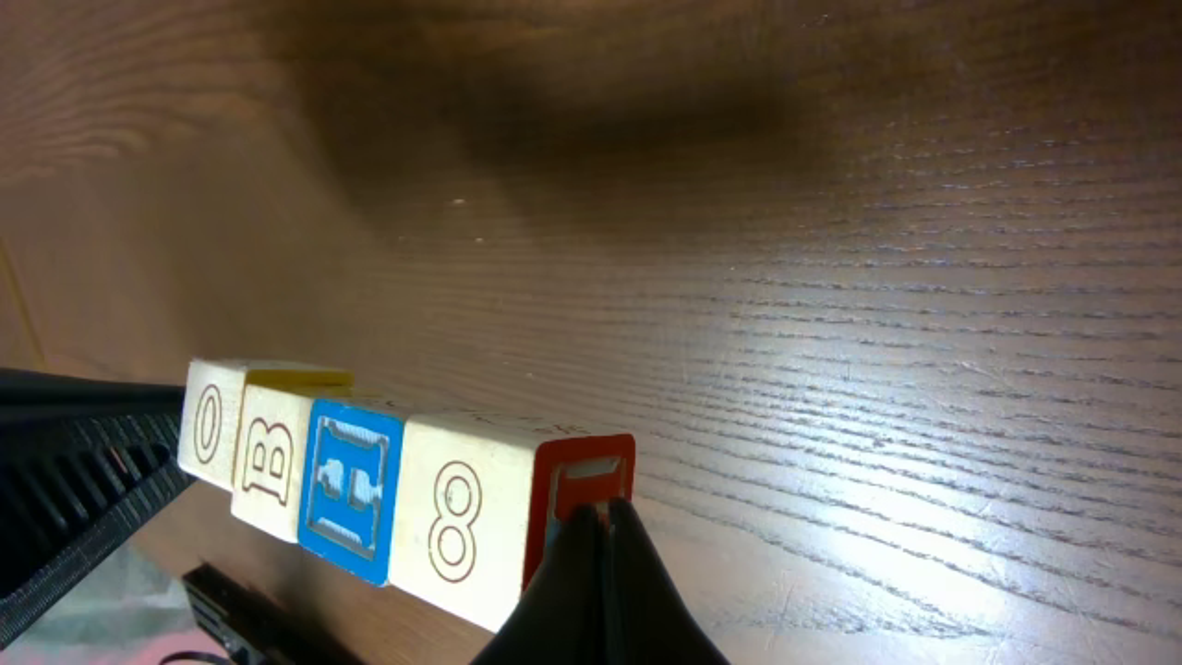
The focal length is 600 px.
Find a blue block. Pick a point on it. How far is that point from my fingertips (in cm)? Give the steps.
Where the fingertips would meet: pixel (584, 550), depth ≈ 9.5 cm
Blue block: pixel (355, 435), depth ≈ 10.8 cm
Ahead = object depth - fingertip depth = 10.8 - 9.5 = 1.3 cm
Right of the fingertips ≈ -4.1 cm
Down from the fingertips ≈ -1.6 cm
Total distance = sqrt(ahead^2 + right^2 + down^2) = sqrt(1.3^2 + (-4.1)^2 + (-1.6)^2) = 4.6 cm
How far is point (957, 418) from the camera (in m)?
0.155
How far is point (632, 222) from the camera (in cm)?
19.5
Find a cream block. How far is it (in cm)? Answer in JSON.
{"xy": [218, 379], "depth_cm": 14.2}
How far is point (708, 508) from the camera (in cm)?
20.9
